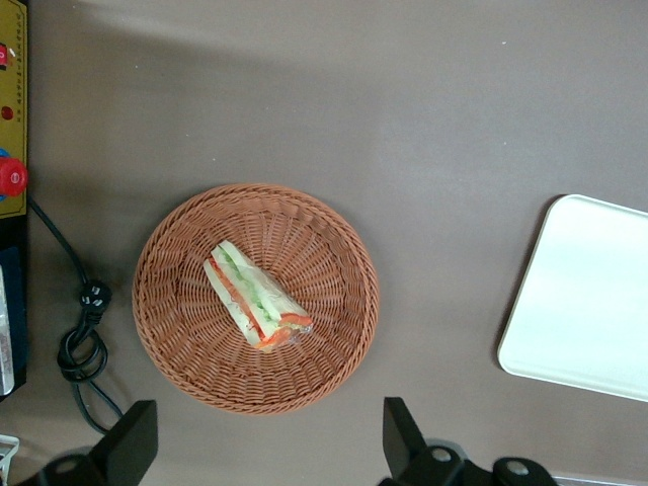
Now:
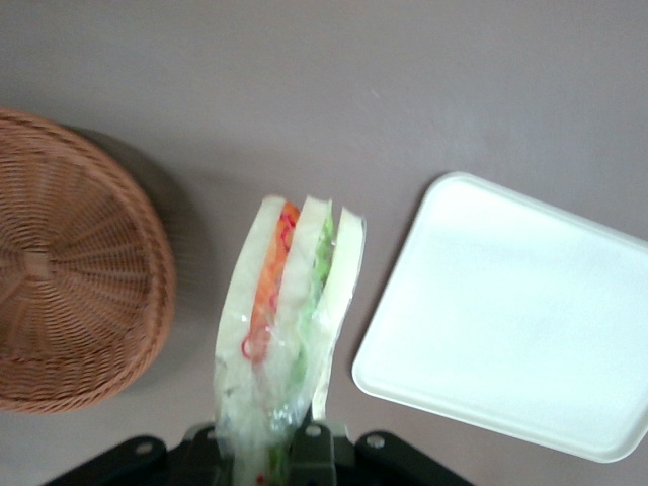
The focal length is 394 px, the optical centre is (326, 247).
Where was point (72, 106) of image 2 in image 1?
[287, 177]
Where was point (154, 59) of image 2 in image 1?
[346, 136]
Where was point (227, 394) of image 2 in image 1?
moved
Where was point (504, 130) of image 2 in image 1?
[600, 158]
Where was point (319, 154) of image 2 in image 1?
[466, 191]
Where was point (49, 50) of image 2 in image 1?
[272, 139]
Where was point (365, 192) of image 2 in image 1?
[500, 216]
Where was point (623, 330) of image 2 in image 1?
out of view
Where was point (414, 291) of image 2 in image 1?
[542, 287]
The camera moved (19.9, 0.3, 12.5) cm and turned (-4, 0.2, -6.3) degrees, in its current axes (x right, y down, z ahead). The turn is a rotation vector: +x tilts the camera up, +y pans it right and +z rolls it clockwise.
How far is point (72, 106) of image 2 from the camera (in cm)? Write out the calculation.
Match in image 1: (287, 177)
Lens distortion: small
Corrected for the turn = (287, 177) rotated by (4, -0.2, 6.3) degrees = (295, 144)
Disparity in x = 295 − 72 = 223 px
Pixels from centre = 295 − 326 = -31 px
Depth = (focal length × move right − pixels from centre × move ahead) ÷ disparity = (394 × 19.9 − (-31) × 12.5) ÷ 223 = (7840.6 − (-387.5)) ÷ 223 = 8228.1 ÷ 223 = 36.9 cm
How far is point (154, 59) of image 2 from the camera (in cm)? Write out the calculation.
Match in image 1: (346, 136)
Lens distortion: small
Corrected for the turn = (346, 136) rotated by (4, -0.2, 6.3) degrees = (359, 109)
Disparity in x = 359 − 154 = 205 px
Pixels from centre = 359 − 326 = 33 px
Depth = (focal length × move right − pixels from centre × move ahead) ÷ disparity = (394 × 19.9 − 33 × 12.5) ÷ 205 = (7840.6 − 412.5) ÷ 205 = 7428.1 ÷ 205 = 36.2 cm
